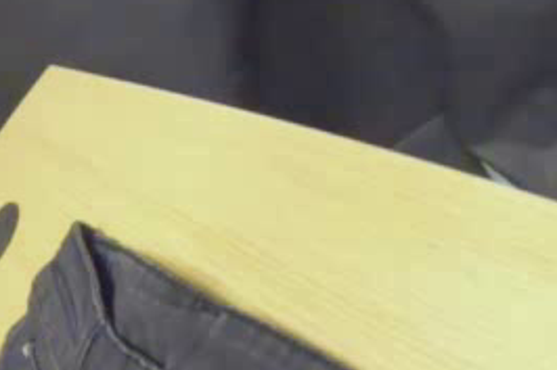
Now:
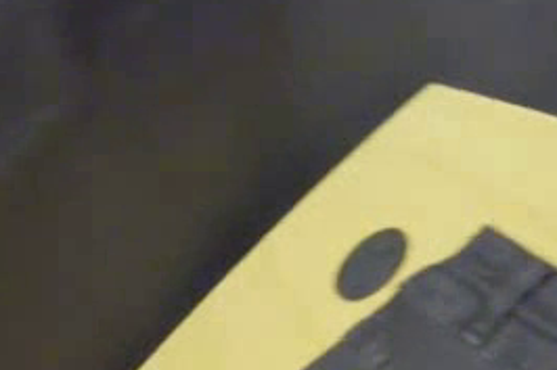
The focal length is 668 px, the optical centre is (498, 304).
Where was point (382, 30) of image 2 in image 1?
[3, 27]
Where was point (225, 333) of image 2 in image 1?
out of view
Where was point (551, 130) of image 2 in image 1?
[111, 103]
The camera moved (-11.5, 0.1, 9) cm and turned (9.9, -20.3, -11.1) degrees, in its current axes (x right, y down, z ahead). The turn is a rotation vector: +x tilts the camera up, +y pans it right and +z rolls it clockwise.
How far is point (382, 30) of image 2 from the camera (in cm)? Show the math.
Match in image 1: (3, 27)
Lens distortion: too large to triangulate
Estimated depth ~ 50.4 cm
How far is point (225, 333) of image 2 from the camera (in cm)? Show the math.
Match in image 1: out of view, so can't triangulate
Estimated depth ~ 42.3 cm
